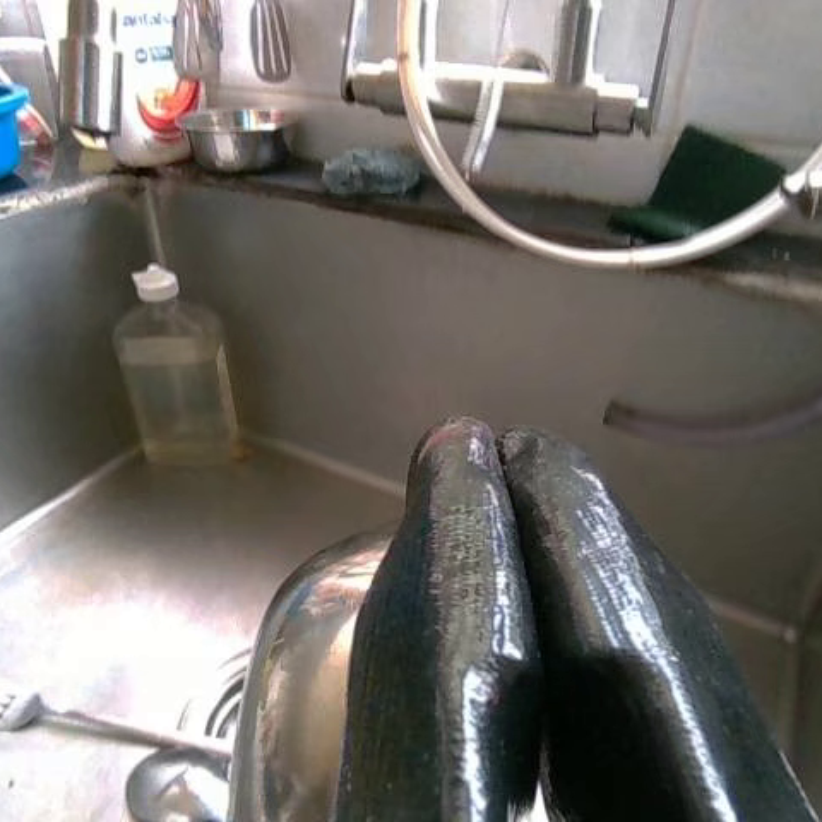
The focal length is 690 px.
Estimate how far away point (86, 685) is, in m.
0.40
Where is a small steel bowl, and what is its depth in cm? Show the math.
Pixel: (233, 141)
Opposite edges: (190, 141), (286, 141)
Span in the image = 286 - 190 = 96 px
Physical span ≈ 6.8 cm
Depth = focal length × physical span / span in the image = 690 × 6.8 / 96 = 48.9 cm
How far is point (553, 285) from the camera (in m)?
0.40
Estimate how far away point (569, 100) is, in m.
0.36
